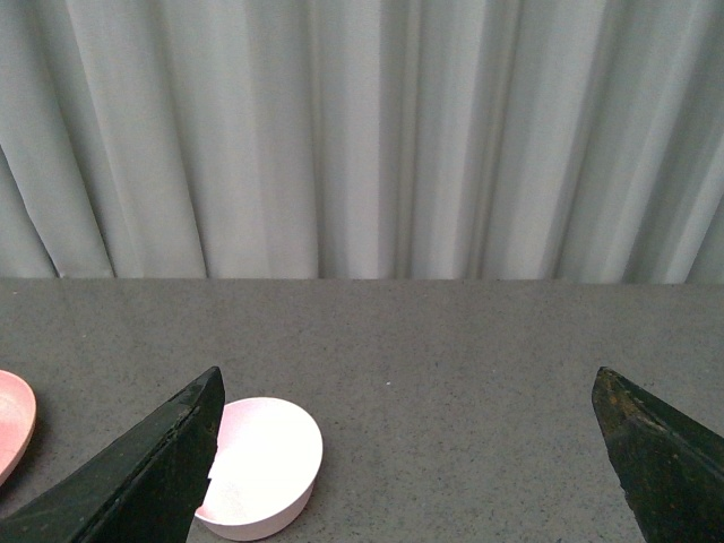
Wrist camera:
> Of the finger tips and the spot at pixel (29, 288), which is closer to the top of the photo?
the spot at pixel (29, 288)
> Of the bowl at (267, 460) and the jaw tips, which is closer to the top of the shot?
the jaw tips
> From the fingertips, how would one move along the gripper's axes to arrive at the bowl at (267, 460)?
0.097 meters left / 0.288 meters down / 0.200 meters forward
